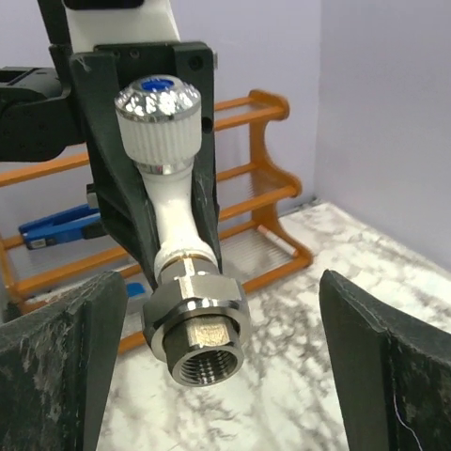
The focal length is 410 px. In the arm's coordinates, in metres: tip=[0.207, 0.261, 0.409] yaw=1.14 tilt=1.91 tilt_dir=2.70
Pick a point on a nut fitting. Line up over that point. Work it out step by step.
Nut fitting: at (195, 312)
Where the gripper would land: (221, 280)
Gap right in the image ≈ -0.009 m
Gap up in the image ≈ -0.014 m
Image right, in the arm's axes = (cos(yaw), sin(yaw)) = (cos(1.14), sin(1.14)) = (0.418, 0.909)
Image up, in the arm's axes = (-sin(yaw), cos(yaw)) = (-0.909, 0.418)
Move = gap right × image right + gap up × image up = -0.009 × (0.418, 0.909) + (-0.014) × (-0.909, 0.418) = (0.009, -0.014) m
Target = tip + move = (0.207, 0.261) + (0.009, -0.014) = (0.216, 0.247) m
Distance to move = √(0.009² + (-0.014)²) = 0.017 m
Already lined up (within 0.02 m)? 0.017 < 0.02, so yes
